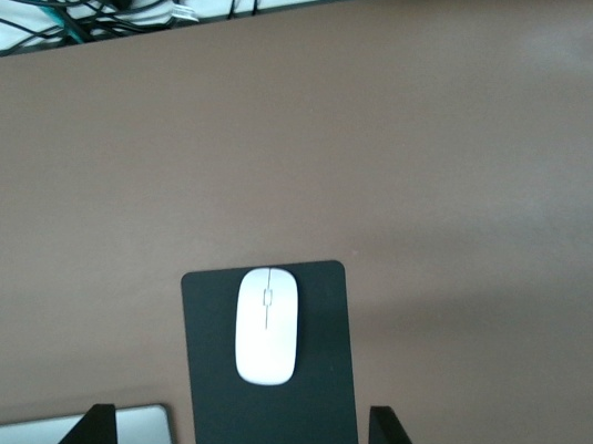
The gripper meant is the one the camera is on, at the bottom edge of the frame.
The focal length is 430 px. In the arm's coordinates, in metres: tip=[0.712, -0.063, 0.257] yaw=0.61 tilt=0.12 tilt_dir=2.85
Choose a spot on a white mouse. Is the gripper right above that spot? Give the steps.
White mouse: at (267, 306)
Where the gripper would land: (278, 334)
Offset right in the image ≈ -0.009 m
Offset up in the image ≈ 0.027 m
Image right, in the arm's axes = (cos(yaw), sin(yaw)) = (cos(0.61), sin(0.61)) = (0.820, 0.573)
Image up, in the arm's axes = (-sin(yaw), cos(yaw)) = (-0.573, 0.820)
Move = offset right * image right + offset up * image up = -0.009 * (0.820, 0.573) + 0.027 * (-0.573, 0.820) = (-0.023, 0.017) m
Target = tip + move = (0.712, -0.063) + (-0.023, 0.017) = (0.689, -0.046) m
Length of the move = sqrt((-0.023)^2 + 0.017^2) = 0.029 m
Lined up (within 0.02 m)? 0.029 >= 0.02, so no
